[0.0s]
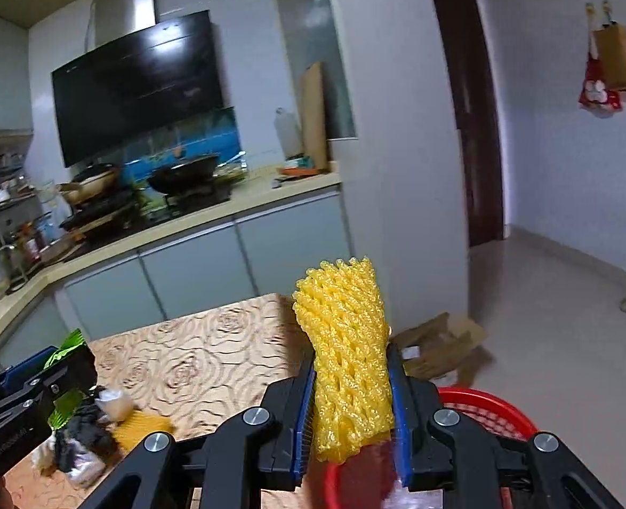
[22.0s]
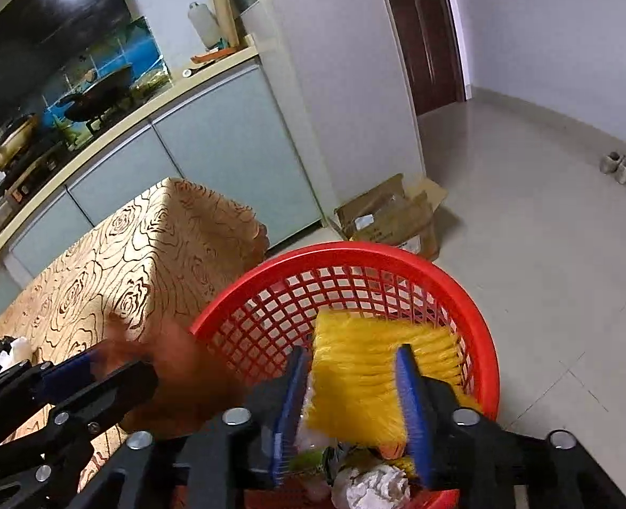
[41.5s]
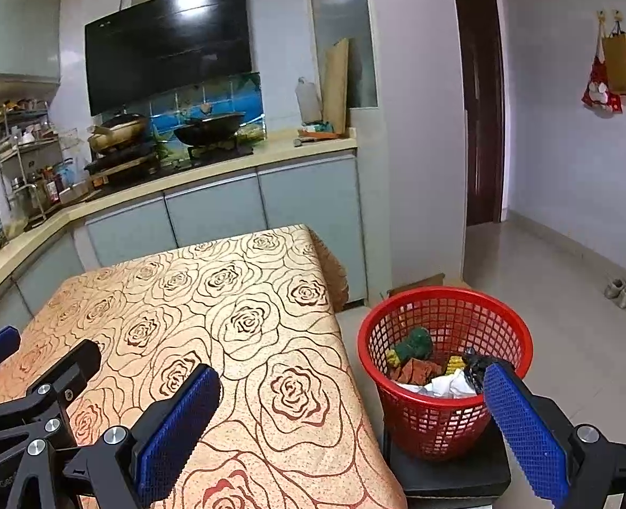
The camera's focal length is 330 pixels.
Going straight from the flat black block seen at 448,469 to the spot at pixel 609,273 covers 184.7 cm.
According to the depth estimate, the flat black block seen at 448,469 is 35.0 cm from the camera.
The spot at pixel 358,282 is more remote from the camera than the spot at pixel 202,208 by 29.9 cm.
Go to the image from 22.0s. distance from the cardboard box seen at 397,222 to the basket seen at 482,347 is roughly 79.3 cm
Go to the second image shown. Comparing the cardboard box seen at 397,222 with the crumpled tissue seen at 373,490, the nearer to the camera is the crumpled tissue.
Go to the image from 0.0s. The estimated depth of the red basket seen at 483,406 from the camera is 28.2 cm.
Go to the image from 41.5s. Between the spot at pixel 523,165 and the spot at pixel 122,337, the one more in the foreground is the spot at pixel 122,337.
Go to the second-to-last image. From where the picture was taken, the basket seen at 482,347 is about 14.1 cm away.
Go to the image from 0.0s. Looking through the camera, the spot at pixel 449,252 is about 101.2 cm away.
